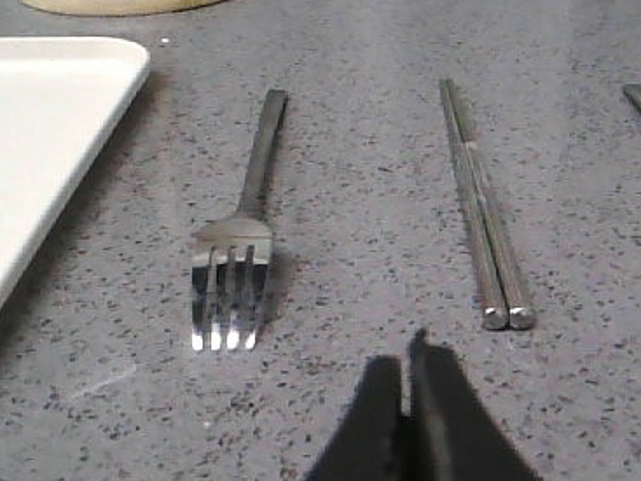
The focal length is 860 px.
<question>Check if the point at (72, 165) is closer to camera than the point at (81, 88).</question>
<answer>Yes</answer>
<question>How much distance separates the camera from the point at (613, 243), in m?</question>
<answer>0.280</answer>
<question>How far back from the lens is the point at (365, 60), in m?</question>
<answer>0.435</answer>
<question>Report the point-to-point distance between the point at (613, 243) and the point at (13, 102). Give it in m.</question>
<answer>0.273</answer>
<question>how far away is the point at (344, 429) from the camera in this shot
Give it in m.</question>
<answer>0.093</answer>
<question>Let me know the depth of the point at (182, 408). Give it in m.</question>
<answer>0.227</answer>
